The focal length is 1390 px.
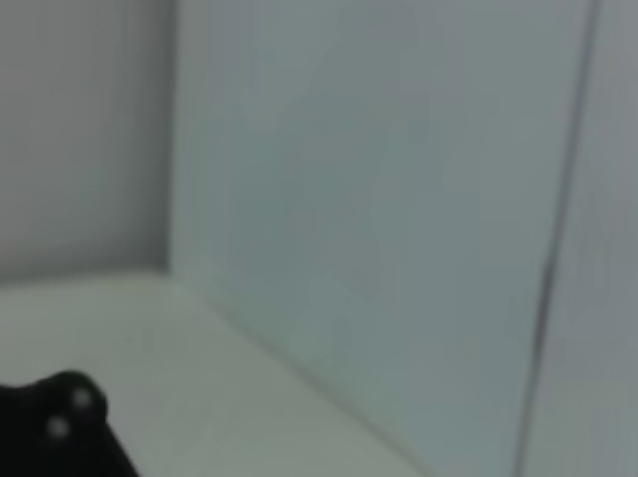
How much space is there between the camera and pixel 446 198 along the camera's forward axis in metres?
0.769

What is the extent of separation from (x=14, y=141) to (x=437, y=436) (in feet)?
1.336

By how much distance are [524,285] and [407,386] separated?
12.8 cm

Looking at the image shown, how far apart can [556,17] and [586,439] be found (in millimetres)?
206

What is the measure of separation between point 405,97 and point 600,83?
155 mm

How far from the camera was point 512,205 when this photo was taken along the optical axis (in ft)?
2.369

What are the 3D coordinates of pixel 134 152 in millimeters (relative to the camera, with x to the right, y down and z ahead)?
(-142, -66, 1071)

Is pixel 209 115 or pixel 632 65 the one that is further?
pixel 209 115

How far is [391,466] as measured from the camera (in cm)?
81.0

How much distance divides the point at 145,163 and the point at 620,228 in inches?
19.90

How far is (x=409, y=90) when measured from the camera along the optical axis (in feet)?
2.582

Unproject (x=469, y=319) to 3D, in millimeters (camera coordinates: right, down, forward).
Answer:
(82, 45, 762)

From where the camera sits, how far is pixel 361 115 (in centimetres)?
83.0

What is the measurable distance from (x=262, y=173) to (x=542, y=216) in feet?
0.920

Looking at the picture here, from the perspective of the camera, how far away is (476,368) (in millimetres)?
762

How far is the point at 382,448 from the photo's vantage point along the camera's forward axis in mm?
831

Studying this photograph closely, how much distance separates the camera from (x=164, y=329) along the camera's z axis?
3.129ft

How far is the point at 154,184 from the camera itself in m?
1.091

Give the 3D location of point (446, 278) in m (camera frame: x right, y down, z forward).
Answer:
(0.071, 0.022, 0.777)

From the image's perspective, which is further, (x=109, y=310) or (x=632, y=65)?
(x=109, y=310)
